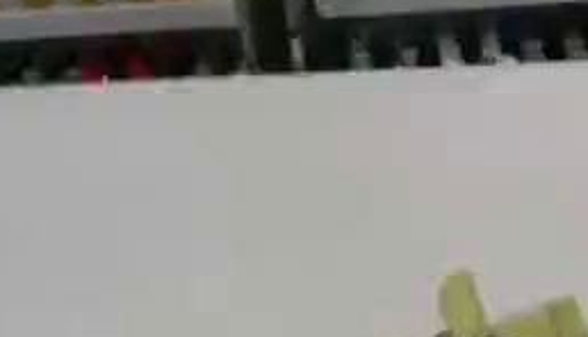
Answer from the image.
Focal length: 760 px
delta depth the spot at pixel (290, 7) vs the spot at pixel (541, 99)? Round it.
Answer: 51 centimeters
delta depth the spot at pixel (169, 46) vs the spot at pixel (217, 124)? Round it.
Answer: 77 centimeters
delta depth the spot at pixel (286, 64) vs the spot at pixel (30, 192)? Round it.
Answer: 56 centimeters
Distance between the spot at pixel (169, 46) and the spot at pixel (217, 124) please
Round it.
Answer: 80 centimeters
